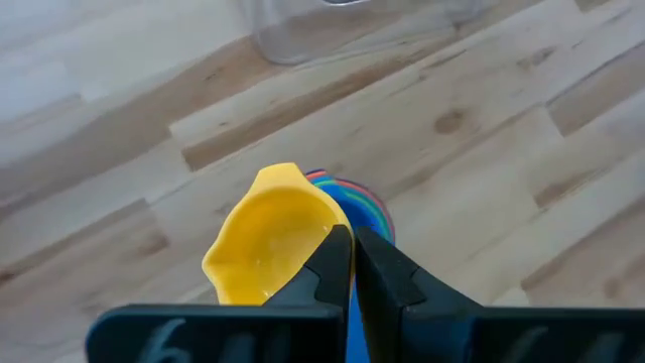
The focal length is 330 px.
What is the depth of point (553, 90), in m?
0.325
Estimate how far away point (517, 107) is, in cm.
31.6
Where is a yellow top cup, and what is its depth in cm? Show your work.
Pixel: (280, 221)
Edge pixels: (210, 279), (318, 189)
Apparent size = √((318 − 210)² + (279 − 189)²) = 141 px
Actual size ≈ 5.3 cm
Distance from the camera = focal length × actual size ÷ apparent size = 330 × 5.3 ÷ 141 = 12.4 cm
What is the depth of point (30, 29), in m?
0.261
